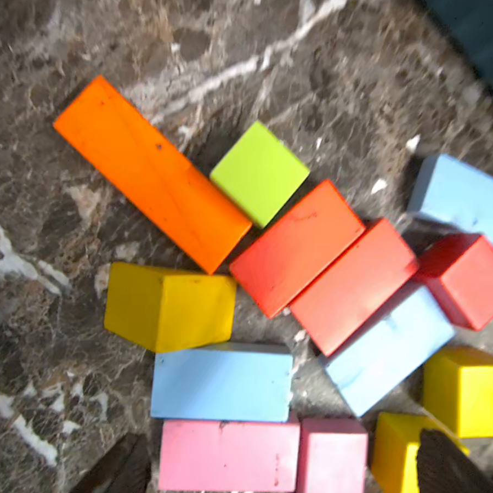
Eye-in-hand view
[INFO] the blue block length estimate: 5.9cm
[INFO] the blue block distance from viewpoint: 16.0cm
